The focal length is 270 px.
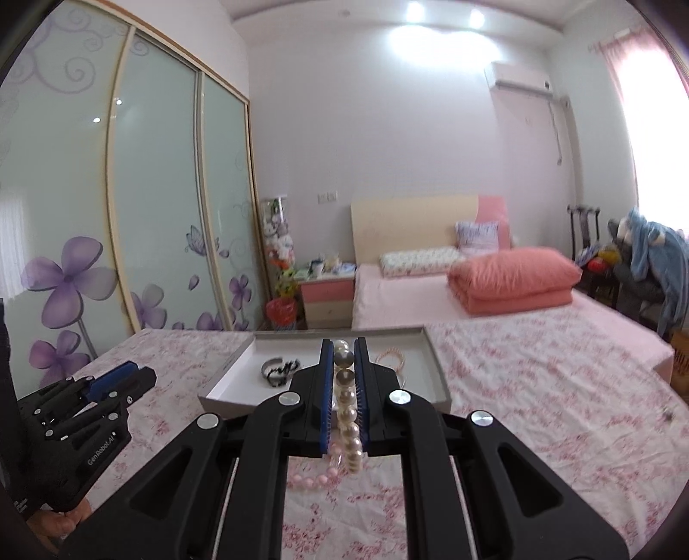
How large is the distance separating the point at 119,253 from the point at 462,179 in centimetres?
256.9

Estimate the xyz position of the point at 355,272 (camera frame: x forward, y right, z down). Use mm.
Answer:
(2174, 90, -60)

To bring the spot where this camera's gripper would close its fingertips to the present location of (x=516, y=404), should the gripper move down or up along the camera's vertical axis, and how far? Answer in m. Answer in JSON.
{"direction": "down", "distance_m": 0.120}

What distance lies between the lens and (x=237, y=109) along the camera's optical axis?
190.3cm

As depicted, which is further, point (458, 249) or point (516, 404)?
point (458, 249)

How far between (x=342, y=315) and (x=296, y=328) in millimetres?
417

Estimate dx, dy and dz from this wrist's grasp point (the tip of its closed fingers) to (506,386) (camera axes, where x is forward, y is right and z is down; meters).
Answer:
(0.165, 0.222, 0.109)

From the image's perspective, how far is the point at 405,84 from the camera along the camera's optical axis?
6.436 feet

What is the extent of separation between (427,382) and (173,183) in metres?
1.585

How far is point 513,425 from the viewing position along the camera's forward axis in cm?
22.5

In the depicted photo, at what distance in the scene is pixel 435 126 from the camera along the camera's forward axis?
2051mm

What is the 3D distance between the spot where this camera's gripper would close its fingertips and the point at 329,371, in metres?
0.038

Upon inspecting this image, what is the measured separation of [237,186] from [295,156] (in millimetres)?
614

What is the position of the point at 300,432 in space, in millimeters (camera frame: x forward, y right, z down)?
(64, -12, 42)

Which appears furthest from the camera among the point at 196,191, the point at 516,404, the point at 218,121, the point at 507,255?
the point at 218,121

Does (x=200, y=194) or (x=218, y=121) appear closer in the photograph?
(x=200, y=194)

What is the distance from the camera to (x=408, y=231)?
88.25 inches

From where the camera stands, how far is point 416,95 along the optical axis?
198.3 centimetres

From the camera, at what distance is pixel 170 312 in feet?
3.904

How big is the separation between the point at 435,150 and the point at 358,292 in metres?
1.504

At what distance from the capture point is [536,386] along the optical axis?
0.274 meters

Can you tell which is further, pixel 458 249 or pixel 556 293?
pixel 458 249

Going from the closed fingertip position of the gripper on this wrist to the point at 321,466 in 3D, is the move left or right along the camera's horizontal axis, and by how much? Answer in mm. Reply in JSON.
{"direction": "left", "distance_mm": 24}

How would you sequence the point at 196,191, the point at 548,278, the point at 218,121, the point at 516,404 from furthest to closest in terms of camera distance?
the point at 218,121 > the point at 196,191 > the point at 548,278 > the point at 516,404

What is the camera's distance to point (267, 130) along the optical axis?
85.66 inches

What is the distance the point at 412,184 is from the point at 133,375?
239.2 centimetres

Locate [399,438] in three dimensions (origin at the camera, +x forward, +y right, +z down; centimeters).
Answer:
(6.2, 1.5, 4.3)
